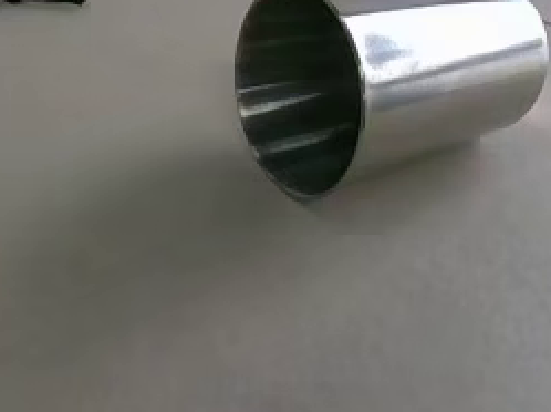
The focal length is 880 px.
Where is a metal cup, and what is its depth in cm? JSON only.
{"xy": [361, 80], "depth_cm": 22.3}
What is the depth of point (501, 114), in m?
0.266
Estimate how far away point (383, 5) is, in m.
0.233
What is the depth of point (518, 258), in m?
0.237
